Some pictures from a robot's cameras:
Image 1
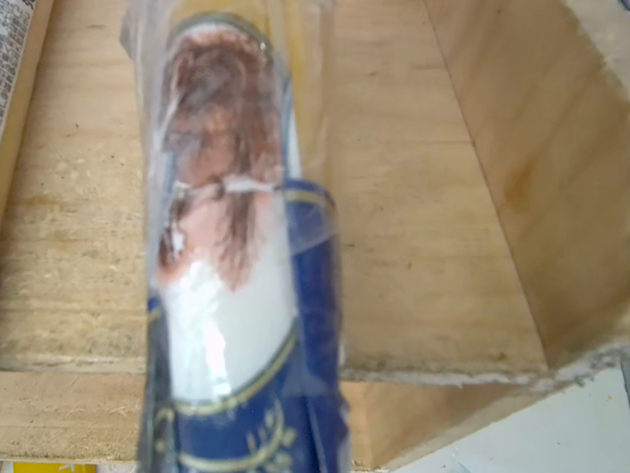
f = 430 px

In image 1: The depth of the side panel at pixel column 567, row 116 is 12 centimetres.
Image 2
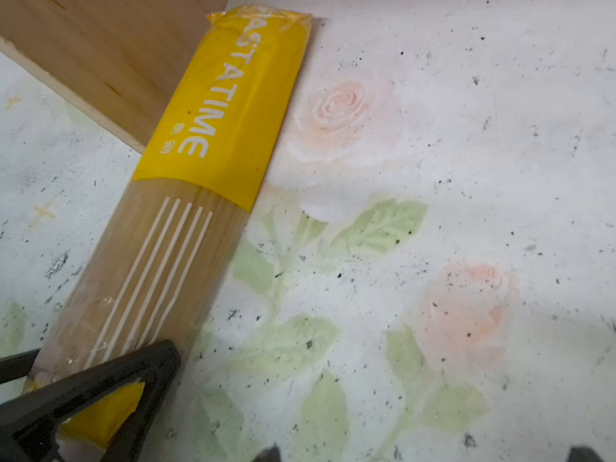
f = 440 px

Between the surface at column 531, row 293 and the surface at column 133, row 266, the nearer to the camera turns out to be the surface at column 531, row 293.
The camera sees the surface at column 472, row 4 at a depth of 26 centimetres.
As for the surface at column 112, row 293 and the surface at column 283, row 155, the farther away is the surface at column 283, row 155.
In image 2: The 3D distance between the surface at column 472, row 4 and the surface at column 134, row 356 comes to 26 centimetres.
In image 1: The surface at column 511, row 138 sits 14 centimetres from the camera.
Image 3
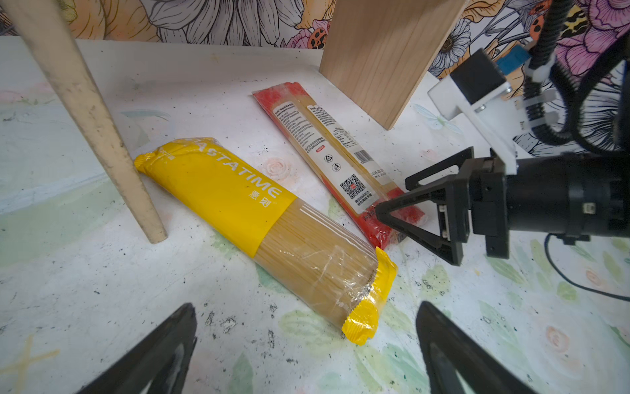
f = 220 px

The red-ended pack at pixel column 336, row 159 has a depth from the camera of 29 centimetres.
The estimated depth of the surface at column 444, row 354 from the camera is 8 centimetres.
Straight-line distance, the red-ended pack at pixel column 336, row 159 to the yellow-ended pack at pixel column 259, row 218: 13 centimetres.
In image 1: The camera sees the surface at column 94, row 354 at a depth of 11 centimetres.
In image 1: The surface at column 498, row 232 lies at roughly 15 centimetres from the camera.
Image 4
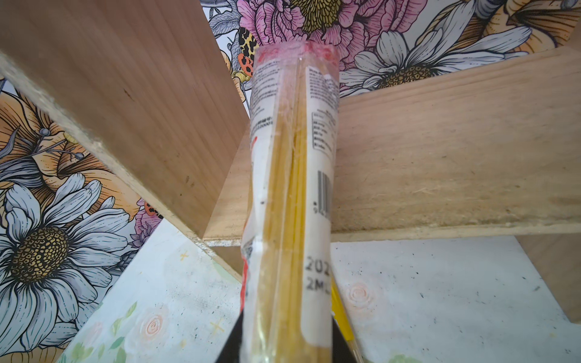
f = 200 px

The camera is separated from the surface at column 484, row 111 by 19 centimetres.
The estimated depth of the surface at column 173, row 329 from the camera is 37 centimetres.
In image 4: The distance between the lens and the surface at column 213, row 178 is 22 centimetres.
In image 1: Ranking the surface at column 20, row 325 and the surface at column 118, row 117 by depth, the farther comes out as the surface at column 118, row 117.
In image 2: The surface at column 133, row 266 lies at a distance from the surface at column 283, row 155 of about 10 centimetres.
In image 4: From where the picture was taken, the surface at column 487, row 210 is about 14 centimetres away.
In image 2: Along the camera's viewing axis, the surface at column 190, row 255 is 25 centimetres out.
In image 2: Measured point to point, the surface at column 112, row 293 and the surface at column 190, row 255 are 4 centimetres apart.
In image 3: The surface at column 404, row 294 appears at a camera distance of 24 centimetres.
